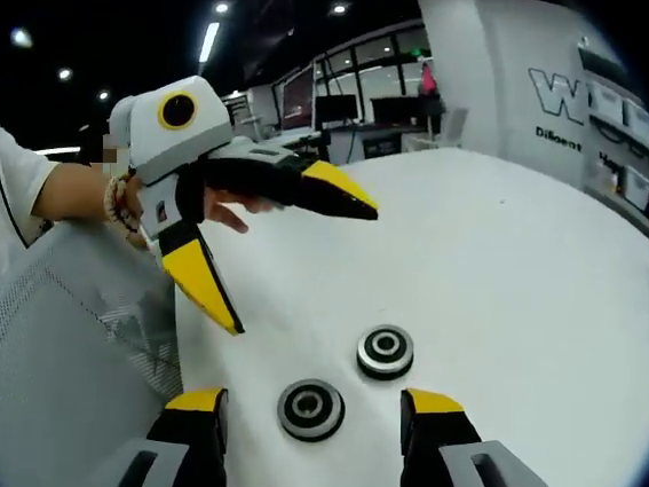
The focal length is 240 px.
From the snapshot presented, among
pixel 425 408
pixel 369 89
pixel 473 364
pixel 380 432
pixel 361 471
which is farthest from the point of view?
pixel 369 89

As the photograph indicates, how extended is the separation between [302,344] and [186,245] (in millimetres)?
131

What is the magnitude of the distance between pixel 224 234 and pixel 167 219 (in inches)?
12.44

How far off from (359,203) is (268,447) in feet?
0.558

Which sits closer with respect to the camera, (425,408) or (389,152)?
(425,408)

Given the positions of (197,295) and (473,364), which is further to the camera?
(473,364)

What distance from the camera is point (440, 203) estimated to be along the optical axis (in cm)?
41.7

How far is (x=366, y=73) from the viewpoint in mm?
3205

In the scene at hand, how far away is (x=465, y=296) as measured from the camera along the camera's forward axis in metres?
0.214

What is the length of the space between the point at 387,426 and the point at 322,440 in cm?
4.4

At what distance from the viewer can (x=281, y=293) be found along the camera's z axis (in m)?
0.258

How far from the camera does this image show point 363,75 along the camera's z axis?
10.697 feet

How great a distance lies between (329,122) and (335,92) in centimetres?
197.3

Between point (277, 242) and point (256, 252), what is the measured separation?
0.036 metres

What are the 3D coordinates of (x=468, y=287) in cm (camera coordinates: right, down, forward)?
(15.4, 4.2, 22.4)

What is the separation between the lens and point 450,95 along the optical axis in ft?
5.783

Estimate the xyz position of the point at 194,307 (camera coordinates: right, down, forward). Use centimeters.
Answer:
(-15.7, 7.4, 25.5)

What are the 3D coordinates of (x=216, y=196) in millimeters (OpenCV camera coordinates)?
(-93, -43, 196)

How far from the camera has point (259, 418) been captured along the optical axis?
0.136 metres

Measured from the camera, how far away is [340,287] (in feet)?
0.832

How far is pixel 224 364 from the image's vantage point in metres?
0.182

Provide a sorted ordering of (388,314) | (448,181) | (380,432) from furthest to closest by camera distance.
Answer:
(448,181)
(388,314)
(380,432)

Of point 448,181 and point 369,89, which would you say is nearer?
point 448,181
